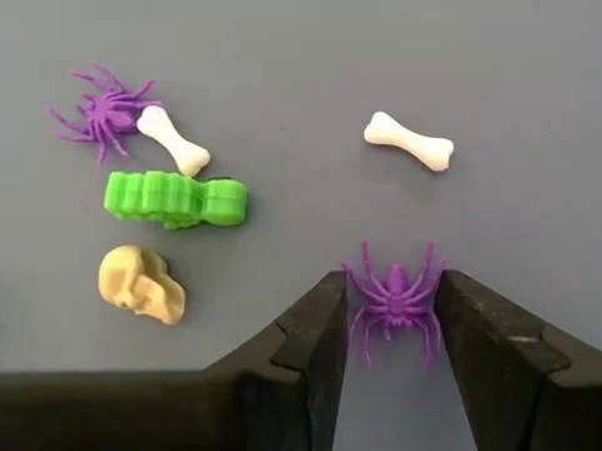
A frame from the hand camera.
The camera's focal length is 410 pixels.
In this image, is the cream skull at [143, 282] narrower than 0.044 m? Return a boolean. True
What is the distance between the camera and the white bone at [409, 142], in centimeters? About 10.7 cm.
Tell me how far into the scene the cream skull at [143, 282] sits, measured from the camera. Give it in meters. Maybe 0.098 m.
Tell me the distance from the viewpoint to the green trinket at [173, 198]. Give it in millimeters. Somewhere near 99 mm.
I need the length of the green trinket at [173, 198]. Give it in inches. 1.3 in or so.
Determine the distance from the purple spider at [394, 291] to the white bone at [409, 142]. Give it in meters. I'd say 0.039 m.
